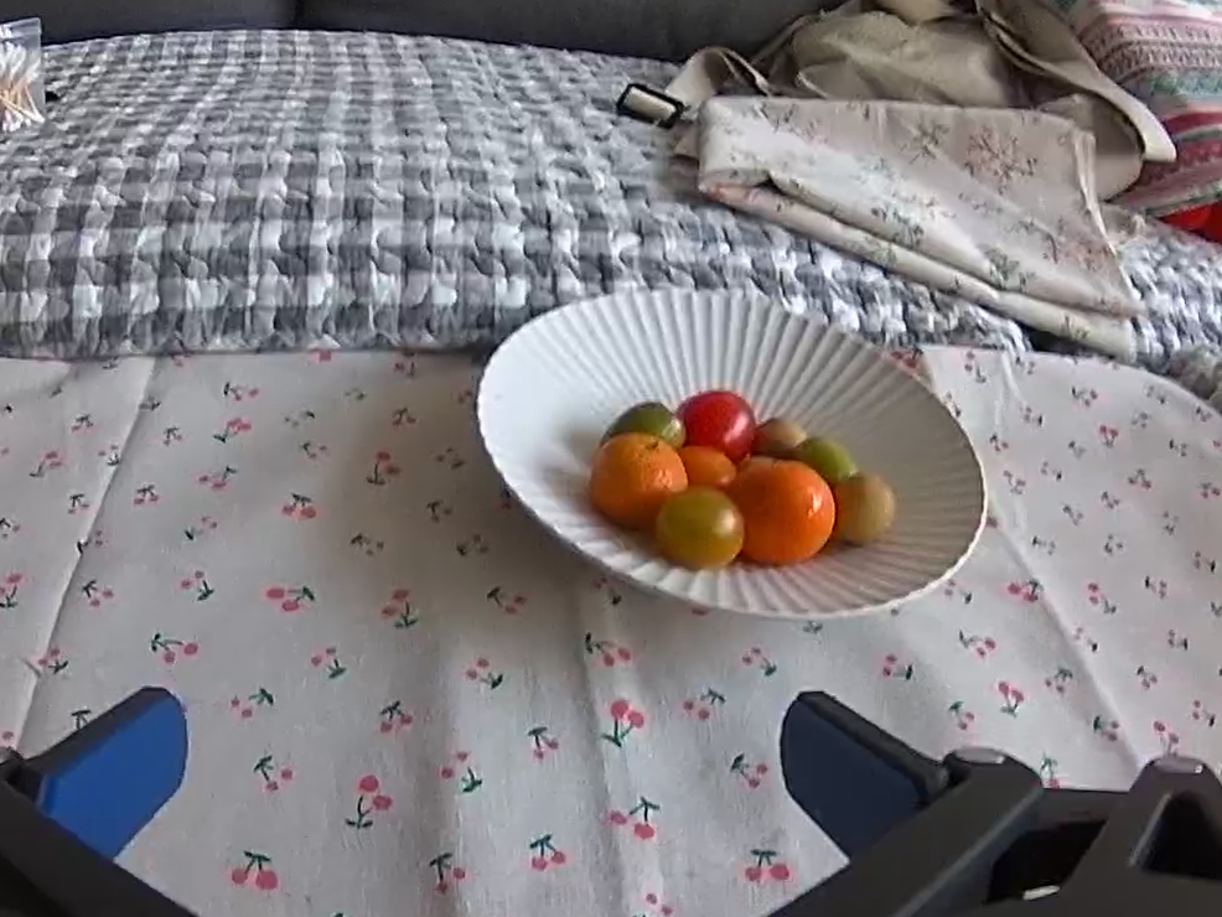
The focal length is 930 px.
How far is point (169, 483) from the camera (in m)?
0.383
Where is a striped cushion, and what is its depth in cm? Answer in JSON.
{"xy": [1200, 53], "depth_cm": 54.1}
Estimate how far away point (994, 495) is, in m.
0.400
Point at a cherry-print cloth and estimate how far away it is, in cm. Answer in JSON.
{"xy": [456, 741], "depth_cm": 28.7}
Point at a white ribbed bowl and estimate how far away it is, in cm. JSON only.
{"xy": [573, 367], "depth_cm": 41.4}
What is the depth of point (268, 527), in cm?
36.2
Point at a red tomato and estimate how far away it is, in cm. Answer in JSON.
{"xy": [718, 416], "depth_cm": 38.2}
